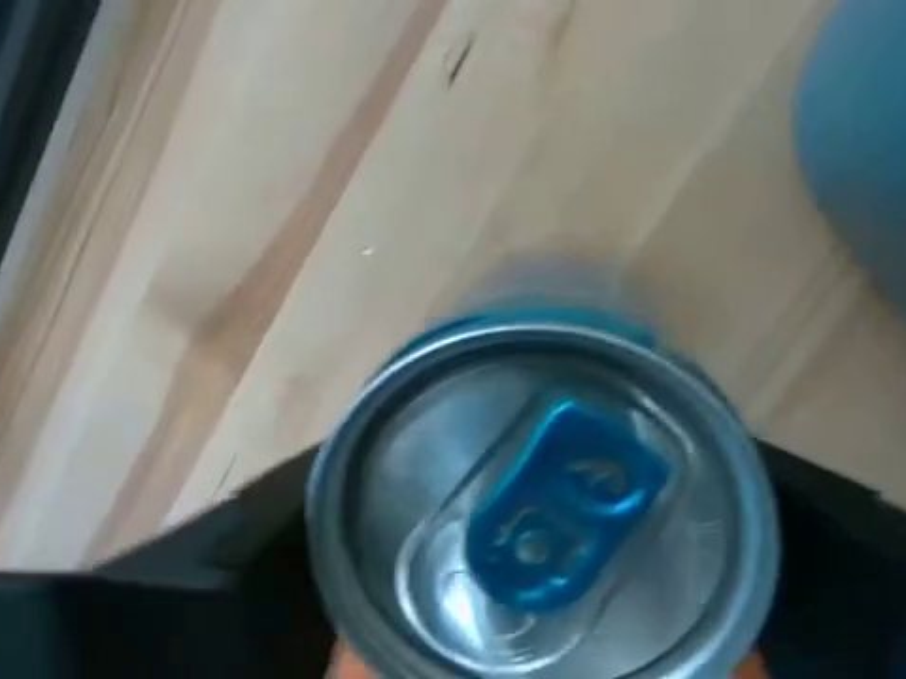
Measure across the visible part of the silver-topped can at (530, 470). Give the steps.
Real size ≈ 4.9 cm
Opposite edges: (316, 470), (763, 470)
Size in pixels = 763 - 316 = 447 px
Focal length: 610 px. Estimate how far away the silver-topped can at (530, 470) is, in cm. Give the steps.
Depth = focal length · real size / size in pixels = 610 · 4.9 / 447 = 6.7 cm
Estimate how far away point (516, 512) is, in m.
0.066
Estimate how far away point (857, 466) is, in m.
0.193
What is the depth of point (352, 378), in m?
0.209
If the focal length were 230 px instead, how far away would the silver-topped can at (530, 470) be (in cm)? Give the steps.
Depth = focal length · real size / size in pixels = 230 · 4.9 / 447 = 2.5 cm
